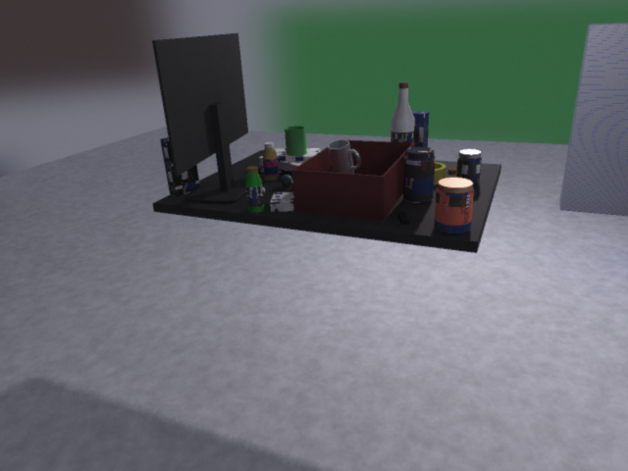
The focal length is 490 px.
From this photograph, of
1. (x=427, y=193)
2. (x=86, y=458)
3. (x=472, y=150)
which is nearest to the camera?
(x=427, y=193)

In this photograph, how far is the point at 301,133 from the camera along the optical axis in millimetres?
1690

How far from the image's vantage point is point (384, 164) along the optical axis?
1.63m

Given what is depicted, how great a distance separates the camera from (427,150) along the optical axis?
135.6 centimetres

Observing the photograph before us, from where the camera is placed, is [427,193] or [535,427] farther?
[535,427]

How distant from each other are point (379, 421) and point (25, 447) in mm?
1253

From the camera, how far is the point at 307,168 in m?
1.43

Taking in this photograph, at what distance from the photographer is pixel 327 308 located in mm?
2450

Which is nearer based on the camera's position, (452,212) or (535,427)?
(452,212)

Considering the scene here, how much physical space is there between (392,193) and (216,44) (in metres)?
0.70

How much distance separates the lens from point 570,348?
206.8 centimetres

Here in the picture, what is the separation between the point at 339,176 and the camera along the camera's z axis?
1.29m

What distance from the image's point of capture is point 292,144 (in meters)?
1.70

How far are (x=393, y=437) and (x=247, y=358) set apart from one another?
0.73 metres

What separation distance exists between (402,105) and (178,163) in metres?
0.73

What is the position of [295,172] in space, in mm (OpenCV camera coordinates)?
(-50, -174, 1339)

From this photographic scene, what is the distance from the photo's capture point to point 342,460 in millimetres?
1599

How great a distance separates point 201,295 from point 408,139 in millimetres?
1526

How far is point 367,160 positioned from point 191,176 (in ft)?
1.91

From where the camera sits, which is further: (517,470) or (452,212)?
(517,470)

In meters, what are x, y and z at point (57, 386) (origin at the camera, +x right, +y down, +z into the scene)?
(-1.057, 0.620, 2.008)

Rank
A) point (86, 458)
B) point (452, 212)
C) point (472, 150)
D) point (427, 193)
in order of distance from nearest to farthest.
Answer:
point (452, 212) → point (427, 193) → point (472, 150) → point (86, 458)

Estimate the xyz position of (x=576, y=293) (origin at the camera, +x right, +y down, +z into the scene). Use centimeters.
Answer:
(132.6, 29.5, 246.3)
